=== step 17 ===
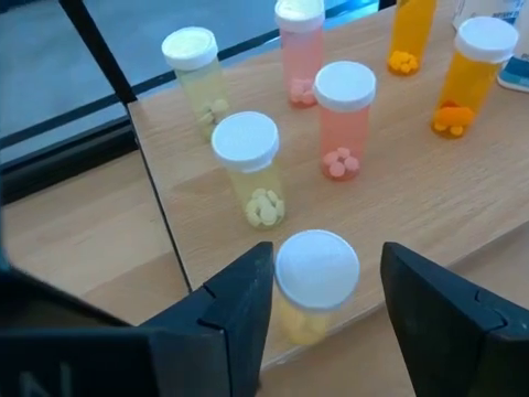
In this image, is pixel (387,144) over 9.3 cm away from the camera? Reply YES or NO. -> YES
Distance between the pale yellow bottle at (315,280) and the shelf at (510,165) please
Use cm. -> 16.0 cm
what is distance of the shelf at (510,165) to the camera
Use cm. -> 19.5 cm
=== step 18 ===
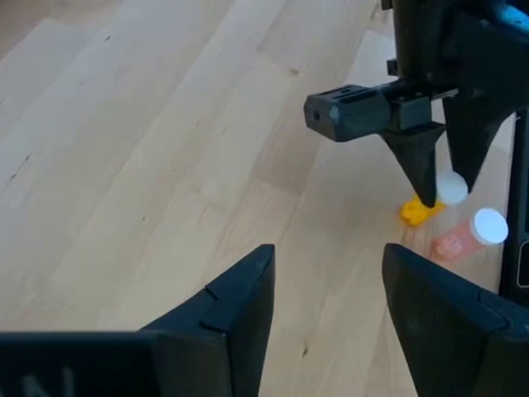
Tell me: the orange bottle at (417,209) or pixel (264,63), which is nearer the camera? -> the orange bottle at (417,209)
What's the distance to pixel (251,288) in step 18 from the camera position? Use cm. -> 7.5 cm
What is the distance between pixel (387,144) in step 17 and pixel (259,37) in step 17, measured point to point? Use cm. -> 140.5 cm
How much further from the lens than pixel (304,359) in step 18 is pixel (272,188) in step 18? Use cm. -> 5.1 cm
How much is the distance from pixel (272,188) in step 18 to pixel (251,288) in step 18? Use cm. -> 23.2 cm
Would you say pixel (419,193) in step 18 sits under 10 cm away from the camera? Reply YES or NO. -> NO
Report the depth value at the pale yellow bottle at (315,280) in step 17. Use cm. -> 11.0 cm
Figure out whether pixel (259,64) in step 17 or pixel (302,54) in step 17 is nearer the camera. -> pixel (302,54) in step 17
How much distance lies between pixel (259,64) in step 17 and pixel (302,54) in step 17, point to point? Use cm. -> 6.8 cm
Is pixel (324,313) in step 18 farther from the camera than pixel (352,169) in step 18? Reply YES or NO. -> NO
